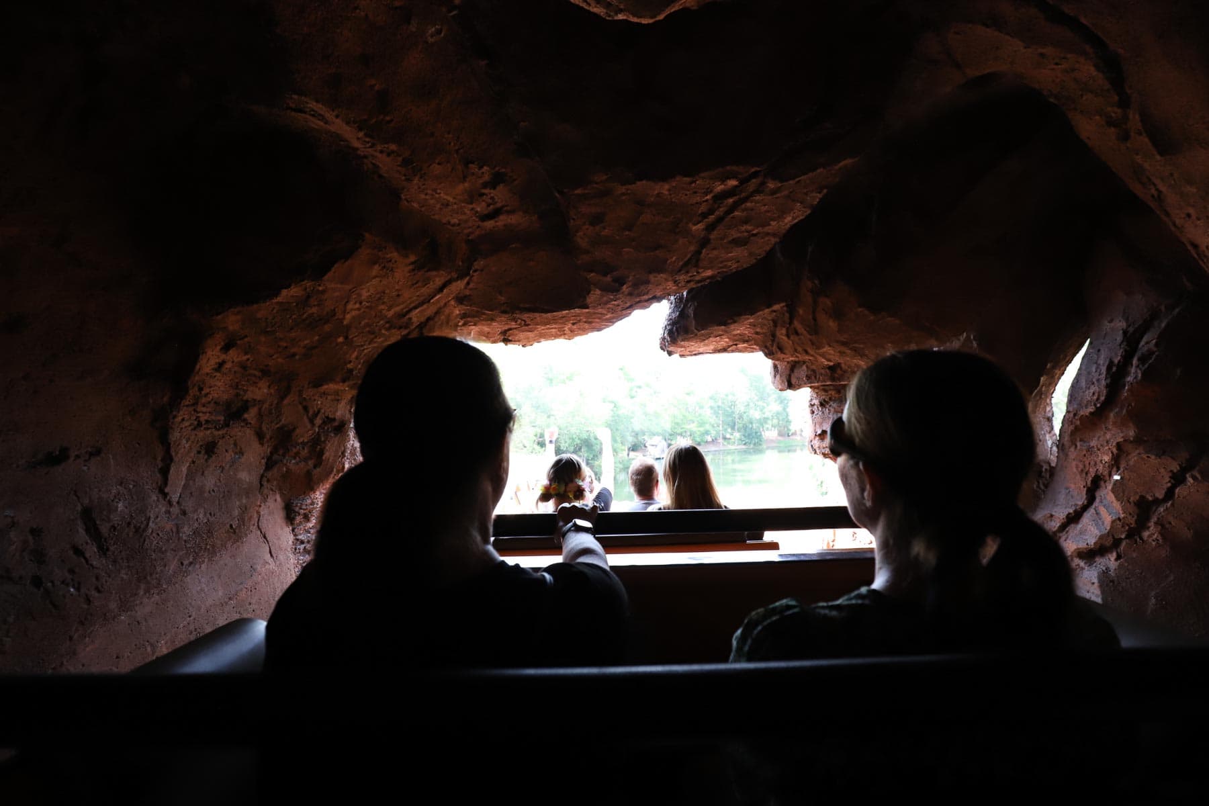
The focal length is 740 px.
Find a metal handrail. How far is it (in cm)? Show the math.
Location: (675, 524)
Edges: (494, 532), (849, 517)
Size in pixels = √((849 − 494)² + (532 − 517)²) = 355 px
Actual size ≈ 92.7 cm
Distance from the camera = focal length × actual size ÷ size in pixels = 740 × 92.7 ÷ 355 = 193.2 cm
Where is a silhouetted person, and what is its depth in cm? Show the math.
Location: (935, 524)
Edges: (917, 651), (960, 354)
Size in pixels = √((960 − 917)² + (651 − 354)²) = 300 px
Actual size ≈ 37.2 cm
Distance from the camera = focal length × actual size ÷ size in pixels = 740 × 37.2 ÷ 300 = 91.8 cm
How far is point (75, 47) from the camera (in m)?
1.401
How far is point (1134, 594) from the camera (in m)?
2.045
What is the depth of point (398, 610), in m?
0.879
